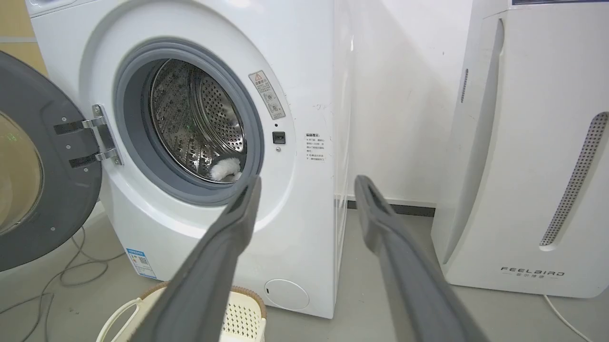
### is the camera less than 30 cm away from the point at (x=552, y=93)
no

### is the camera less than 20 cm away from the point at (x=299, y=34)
no

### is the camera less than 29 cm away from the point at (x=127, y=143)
no

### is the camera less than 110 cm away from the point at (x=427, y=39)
yes

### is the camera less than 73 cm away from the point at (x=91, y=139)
yes

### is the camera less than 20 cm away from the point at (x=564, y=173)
no

